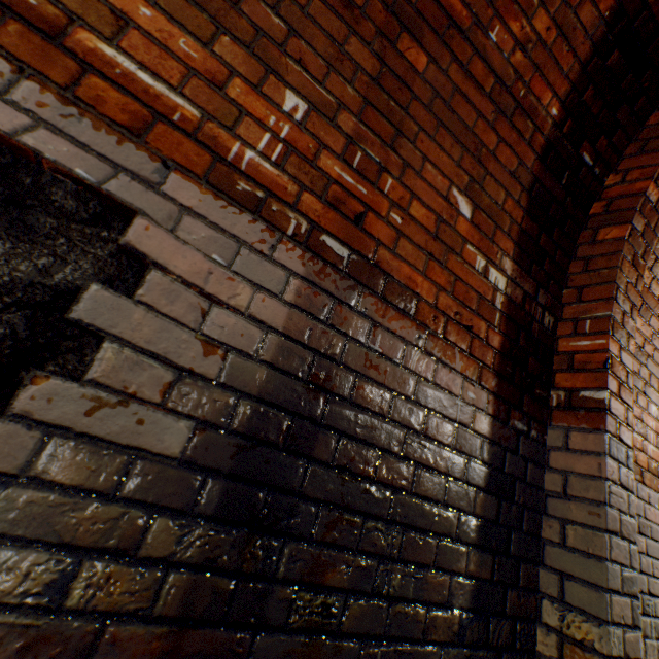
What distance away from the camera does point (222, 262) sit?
854 mm

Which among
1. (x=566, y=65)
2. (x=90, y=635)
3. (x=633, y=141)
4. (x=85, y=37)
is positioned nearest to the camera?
(x=90, y=635)

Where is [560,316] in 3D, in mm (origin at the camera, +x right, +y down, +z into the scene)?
(1190, -66, 1696)

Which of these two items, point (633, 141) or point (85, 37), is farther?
point (633, 141)

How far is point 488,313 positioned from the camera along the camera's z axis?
1.41 m

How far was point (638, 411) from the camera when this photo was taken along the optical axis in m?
2.07

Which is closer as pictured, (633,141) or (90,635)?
(90,635)

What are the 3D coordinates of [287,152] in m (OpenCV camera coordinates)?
(-0.13, -0.54, 1.01)

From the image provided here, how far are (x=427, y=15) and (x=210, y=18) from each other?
0.89 meters

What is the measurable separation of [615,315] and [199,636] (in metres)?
1.95

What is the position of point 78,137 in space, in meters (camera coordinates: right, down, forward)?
(-0.56, -0.43, 0.73)

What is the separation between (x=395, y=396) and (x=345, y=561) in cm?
48

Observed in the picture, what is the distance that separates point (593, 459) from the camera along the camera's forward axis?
1.32 metres

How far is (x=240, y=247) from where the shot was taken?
0.89 m

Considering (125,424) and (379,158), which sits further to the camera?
(379,158)

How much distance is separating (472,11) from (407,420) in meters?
1.67

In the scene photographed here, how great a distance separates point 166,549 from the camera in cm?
68

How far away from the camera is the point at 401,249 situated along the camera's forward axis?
120 centimetres

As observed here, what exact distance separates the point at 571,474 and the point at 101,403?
1671 mm

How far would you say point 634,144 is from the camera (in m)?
1.79

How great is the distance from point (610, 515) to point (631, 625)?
0.36 m

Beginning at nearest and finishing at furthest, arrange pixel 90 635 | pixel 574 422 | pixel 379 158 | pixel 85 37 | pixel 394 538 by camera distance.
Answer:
pixel 90 635, pixel 85 37, pixel 394 538, pixel 379 158, pixel 574 422

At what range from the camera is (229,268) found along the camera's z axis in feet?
2.82
